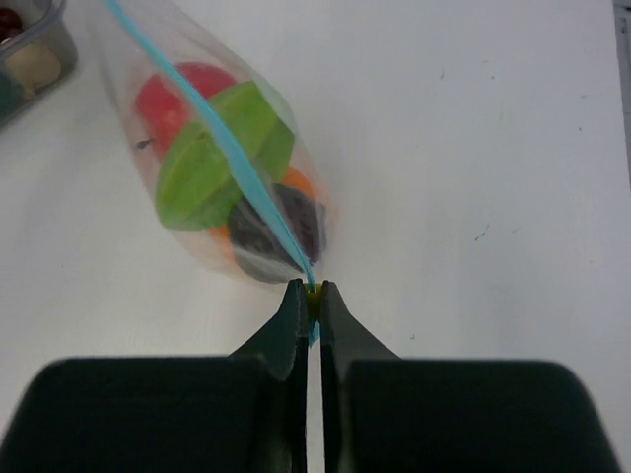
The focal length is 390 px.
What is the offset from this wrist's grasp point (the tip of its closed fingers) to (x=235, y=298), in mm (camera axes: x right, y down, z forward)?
(-77, 34, 210)

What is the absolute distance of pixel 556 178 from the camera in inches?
16.41

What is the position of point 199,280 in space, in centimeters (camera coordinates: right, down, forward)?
(-11.2, 3.7, 36.0)

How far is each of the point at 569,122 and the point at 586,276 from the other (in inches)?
6.96

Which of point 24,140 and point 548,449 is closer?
point 548,449

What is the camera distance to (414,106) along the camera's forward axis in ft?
1.381

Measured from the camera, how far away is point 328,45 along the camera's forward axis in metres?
0.430

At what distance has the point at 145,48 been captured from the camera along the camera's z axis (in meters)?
0.408

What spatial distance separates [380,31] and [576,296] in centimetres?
35.7

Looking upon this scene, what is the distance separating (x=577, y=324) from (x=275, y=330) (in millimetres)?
396

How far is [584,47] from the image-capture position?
0.463m

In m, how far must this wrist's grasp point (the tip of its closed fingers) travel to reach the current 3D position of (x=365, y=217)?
0.247

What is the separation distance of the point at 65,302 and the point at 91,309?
0.080 feet

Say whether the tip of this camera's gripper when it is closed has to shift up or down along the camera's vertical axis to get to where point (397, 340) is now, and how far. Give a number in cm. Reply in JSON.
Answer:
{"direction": "down", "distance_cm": 7.4}

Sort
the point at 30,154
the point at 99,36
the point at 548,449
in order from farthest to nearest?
the point at 99,36
the point at 30,154
the point at 548,449

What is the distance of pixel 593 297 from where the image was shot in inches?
15.33

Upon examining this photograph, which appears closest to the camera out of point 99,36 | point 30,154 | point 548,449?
point 548,449

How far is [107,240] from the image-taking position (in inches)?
14.23

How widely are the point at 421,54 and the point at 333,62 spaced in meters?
0.103

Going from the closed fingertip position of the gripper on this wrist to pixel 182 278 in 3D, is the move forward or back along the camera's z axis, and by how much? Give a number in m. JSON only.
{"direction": "forward", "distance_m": 0.210}

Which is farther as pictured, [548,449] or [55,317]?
[55,317]

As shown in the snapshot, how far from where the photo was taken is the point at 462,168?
0.409 meters

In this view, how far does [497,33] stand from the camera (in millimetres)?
456

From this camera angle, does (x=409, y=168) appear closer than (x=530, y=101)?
Yes

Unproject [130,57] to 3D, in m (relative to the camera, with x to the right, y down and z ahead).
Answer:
(-0.201, -0.195, 0.407)

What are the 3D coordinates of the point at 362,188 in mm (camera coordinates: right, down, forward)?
(44, -53, 394)

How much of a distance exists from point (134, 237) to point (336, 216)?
0.639 feet
